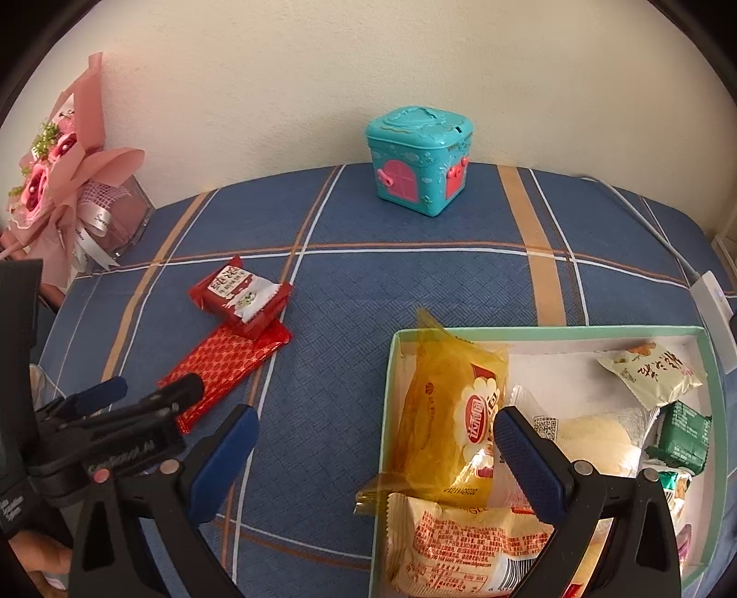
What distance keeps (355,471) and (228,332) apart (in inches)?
5.60

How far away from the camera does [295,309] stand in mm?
213

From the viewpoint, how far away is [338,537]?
13.3 centimetres

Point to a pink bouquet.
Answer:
(60, 175)

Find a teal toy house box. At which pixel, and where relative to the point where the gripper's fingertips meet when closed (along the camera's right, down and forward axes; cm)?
(419, 159), offset (3.5, -16.6, 6.6)

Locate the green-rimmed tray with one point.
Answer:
(544, 329)

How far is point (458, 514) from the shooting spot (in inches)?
3.83

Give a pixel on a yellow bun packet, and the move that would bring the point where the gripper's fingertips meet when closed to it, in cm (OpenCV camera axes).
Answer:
[454,416], offset (3.3, 0.2, -1.9)

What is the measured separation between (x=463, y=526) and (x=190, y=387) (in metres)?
0.164

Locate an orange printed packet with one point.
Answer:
[465, 543]

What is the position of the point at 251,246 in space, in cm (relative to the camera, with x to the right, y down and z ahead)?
(-12.3, -7.8, 26.1)

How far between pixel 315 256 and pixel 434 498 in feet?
0.672

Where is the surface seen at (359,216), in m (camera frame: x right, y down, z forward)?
(-0.013, -0.102, 0.258)

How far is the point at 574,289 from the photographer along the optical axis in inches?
7.22

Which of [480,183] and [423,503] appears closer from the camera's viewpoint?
[423,503]

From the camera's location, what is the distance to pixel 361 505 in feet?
0.335

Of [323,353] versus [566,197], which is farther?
[566,197]

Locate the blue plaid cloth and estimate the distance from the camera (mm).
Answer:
(350, 331), 197 mm

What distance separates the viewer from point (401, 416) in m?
0.138

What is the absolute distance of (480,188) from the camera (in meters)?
0.262

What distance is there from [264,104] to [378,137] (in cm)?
18.3

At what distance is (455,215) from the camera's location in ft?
0.804
